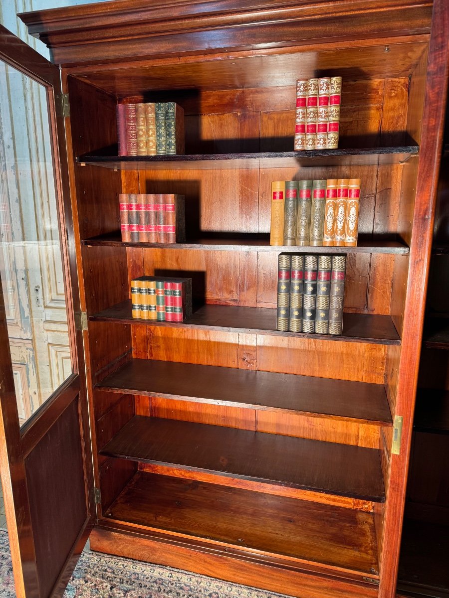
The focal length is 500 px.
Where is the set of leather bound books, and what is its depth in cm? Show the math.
Position in the image: (315, 212)
Edges: (271, 216), (357, 209)
Size in the image = √((357 − 271)² + (216 − 209)²) = 86 px
Physical size ≈ 27.3 cm
Distance from the camera = focal length × physical size ÷ size in the image = 500 × 27.3 ÷ 86 = 158.7 cm
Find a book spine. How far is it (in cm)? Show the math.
Position in the image: (337, 294)
Edges: (335, 334), (338, 255)
Size in the image = √((338 − 335)² + (334 − 255)²) = 79 px
Physical size ≈ 25.4 cm
Distance from the camera = focal length × physical size ÷ size in the image = 500 × 25.4 ÷ 79 = 160.8 cm
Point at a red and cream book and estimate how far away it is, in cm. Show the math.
Position in the image: (323, 113)
Edges: (321, 149), (324, 77)
Size in the image = √((324 − 321)² + (149 − 77)²) = 72 px
Physical size ≈ 21.9 cm
Distance from the camera = focal length × physical size ÷ size in the image = 500 × 21.9 ÷ 72 = 152.1 cm
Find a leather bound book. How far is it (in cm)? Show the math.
Position in the image: (284, 291)
Edges: (282, 331), (284, 253)
Size in the image = √((284 − 282)² + (331 − 253)²) = 78 px
Physical size ≈ 25.9 cm
Distance from the camera = focal length × physical size ÷ size in the image = 500 × 25.9 ÷ 78 = 166.0 cm
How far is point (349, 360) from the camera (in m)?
1.912
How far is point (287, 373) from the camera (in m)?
1.987
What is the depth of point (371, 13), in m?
1.340
